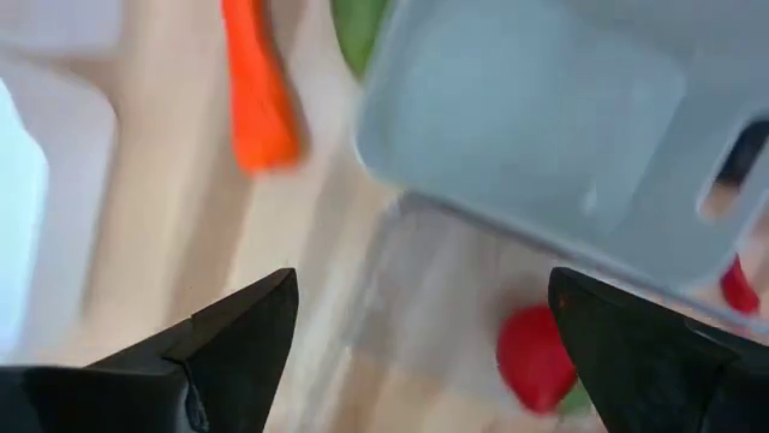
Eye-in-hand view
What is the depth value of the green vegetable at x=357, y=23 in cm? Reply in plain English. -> 20.5 centimeters.
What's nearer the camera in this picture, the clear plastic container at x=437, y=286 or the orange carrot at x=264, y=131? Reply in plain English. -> The orange carrot is nearer the lens.
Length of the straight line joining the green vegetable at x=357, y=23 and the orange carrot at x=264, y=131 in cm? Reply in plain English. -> They're about 7.6 centimeters apart.
